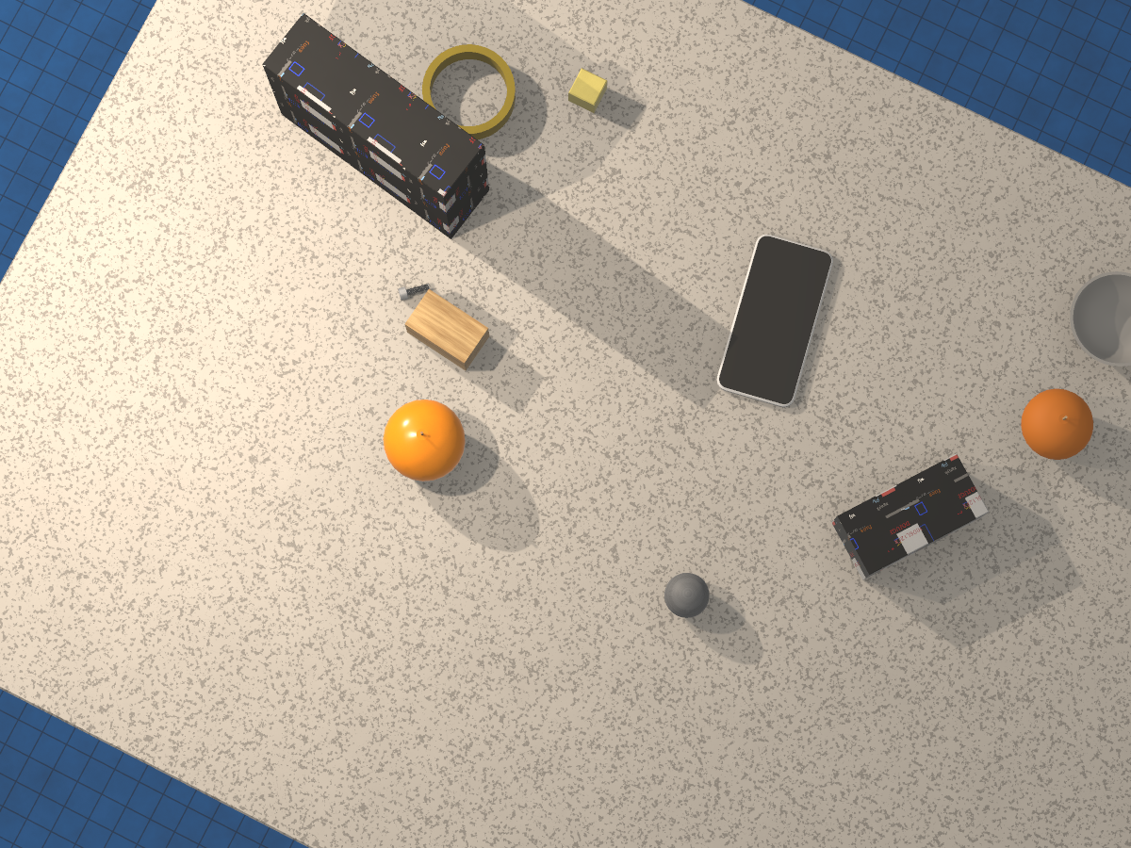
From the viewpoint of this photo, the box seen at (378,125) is 226 cm away.
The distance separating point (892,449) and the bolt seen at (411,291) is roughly 49 cm.
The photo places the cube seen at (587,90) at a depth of 240 cm.
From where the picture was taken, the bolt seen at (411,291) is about 239 cm away.
